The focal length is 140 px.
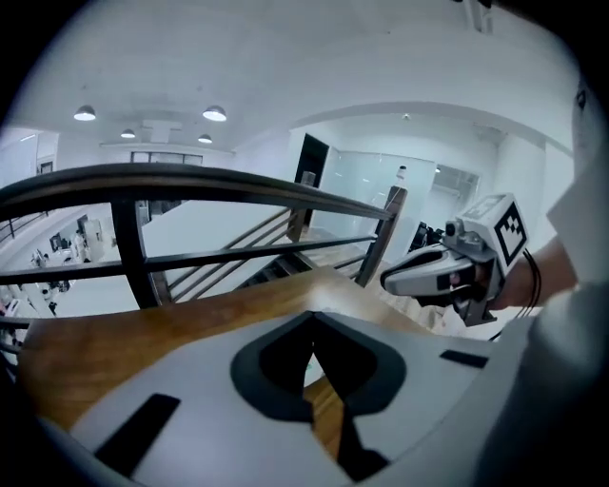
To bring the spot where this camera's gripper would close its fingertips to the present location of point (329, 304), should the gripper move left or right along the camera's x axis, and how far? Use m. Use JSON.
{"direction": "right", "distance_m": 0.057}

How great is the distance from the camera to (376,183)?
309.9 centimetres

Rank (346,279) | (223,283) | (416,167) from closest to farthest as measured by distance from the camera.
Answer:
(346,279) → (223,283) → (416,167)

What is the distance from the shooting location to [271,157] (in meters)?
3.274

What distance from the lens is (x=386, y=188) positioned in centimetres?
292.8

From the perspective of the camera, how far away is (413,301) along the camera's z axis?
1.739 metres

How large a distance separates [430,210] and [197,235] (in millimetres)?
7136

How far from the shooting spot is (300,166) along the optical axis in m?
3.385

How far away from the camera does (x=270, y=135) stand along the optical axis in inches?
123.94

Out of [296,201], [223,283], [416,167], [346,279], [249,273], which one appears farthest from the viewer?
[416,167]

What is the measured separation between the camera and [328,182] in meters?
3.977

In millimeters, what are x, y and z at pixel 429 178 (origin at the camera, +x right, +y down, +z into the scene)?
(2475, -1294, 2210)

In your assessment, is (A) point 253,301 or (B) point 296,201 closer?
(A) point 253,301

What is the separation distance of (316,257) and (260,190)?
2448 mm

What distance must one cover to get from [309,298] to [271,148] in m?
3.981

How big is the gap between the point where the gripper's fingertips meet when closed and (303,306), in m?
0.271

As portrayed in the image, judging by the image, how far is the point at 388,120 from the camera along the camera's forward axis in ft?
7.891

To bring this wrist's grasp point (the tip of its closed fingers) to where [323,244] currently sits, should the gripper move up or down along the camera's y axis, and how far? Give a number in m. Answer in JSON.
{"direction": "up", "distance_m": 0.041}

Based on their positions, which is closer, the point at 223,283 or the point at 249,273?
the point at 223,283

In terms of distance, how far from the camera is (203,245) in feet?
5.220

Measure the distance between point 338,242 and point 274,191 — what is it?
483 mm

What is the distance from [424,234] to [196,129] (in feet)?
29.068

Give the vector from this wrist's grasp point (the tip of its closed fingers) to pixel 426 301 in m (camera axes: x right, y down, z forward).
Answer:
(0.169, 0.035, 0.055)

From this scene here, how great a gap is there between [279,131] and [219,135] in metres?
3.911

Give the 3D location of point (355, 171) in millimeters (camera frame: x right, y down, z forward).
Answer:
(1294, -1884, 3466)

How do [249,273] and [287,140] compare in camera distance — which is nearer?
[249,273]

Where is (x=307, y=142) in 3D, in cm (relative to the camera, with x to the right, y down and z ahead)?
(2.9, -250.7, 314.2)
